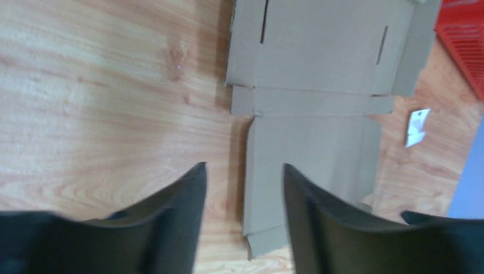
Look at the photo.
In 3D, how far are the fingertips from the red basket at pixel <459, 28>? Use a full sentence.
From the end effector fingertips to the red basket at pixel <459, 28> it is 42.0 cm.
